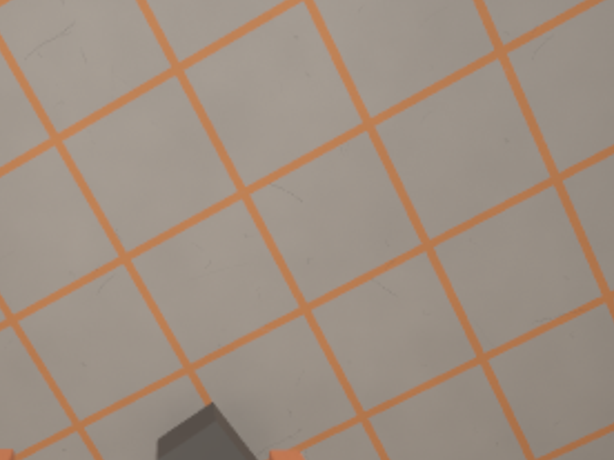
Question: Does the spot at pixel (38,267) sit beyond the 10 cm mark from the camera? Write 1 for yes and 0 for no.
Answer: 1

Question: Does the spot at pixel (421,365) sit beyond the 20 cm mark from the camera? Write 1 for yes and 0 for no.
Answer: 1

Question: Does the spot at pixel (566,323) sit beyond the 10 cm mark from the camera? Write 1 for yes and 0 for no.
Answer: 1

Question: Does the spot at pixel (181,254) sit beyond the 42 cm mark from the camera? Write 1 for yes and 0 for no.
Answer: 0

Question: Does the spot at pixel (156,321) sit beyond the 10 cm mark from the camera? Write 1 for yes and 0 for no.
Answer: 1

Question: Does the spot at pixel (586,36) sit beyond the 50 cm mark from the camera? Write 1 for yes and 0 for no.
Answer: 0

